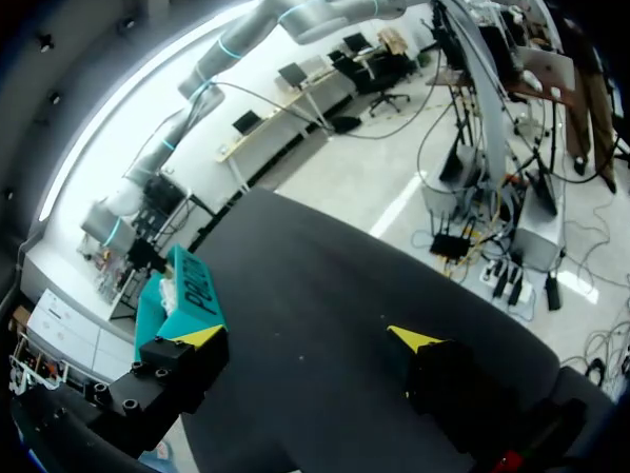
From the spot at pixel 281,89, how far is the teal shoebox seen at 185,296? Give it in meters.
3.42 m
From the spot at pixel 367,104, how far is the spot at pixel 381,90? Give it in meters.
0.73 m
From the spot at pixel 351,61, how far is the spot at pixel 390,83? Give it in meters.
0.70 m
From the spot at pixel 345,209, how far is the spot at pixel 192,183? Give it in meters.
2.18 m
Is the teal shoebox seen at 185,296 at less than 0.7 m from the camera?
Yes
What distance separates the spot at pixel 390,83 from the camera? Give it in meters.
2.25 m
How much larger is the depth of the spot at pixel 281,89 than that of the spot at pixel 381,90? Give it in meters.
0.49 m
